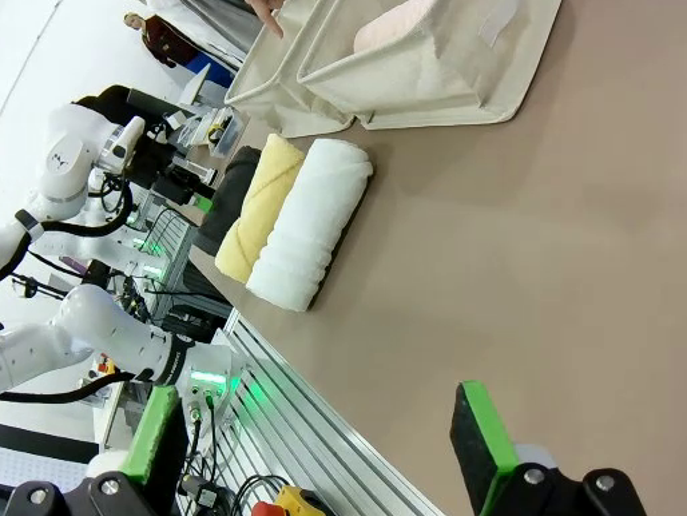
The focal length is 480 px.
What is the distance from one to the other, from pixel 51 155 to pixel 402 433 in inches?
27.21

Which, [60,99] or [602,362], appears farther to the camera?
[60,99]

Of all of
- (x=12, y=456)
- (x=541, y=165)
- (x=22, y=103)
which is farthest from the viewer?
(x=22, y=103)

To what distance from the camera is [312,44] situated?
60.4 centimetres

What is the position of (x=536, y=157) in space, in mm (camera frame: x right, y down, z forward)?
(164, -86, 384)

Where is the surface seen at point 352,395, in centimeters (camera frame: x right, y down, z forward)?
(0.9, 13.4, 46.1)

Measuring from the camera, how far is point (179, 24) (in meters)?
1.97

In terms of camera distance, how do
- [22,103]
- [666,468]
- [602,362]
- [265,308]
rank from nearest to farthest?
[666,468] < [602,362] < [265,308] < [22,103]

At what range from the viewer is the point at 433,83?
16.29 inches

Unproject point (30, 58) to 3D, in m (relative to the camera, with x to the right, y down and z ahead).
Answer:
(-3.357, -2.196, 4.139)

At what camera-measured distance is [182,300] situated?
2.05m

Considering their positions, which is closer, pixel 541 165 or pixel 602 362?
pixel 602 362

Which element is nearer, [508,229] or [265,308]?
[508,229]

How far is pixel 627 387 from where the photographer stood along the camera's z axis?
254 millimetres

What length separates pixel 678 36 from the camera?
0.29 meters

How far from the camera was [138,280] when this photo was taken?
206.9 centimetres

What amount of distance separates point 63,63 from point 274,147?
5074 millimetres

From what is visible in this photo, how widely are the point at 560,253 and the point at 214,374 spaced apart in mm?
831

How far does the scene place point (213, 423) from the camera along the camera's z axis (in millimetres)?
989

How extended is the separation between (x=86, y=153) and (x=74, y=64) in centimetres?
486.1

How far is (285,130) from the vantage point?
886 mm

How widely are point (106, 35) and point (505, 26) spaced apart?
543.4 centimetres

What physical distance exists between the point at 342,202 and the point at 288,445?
0.45 metres
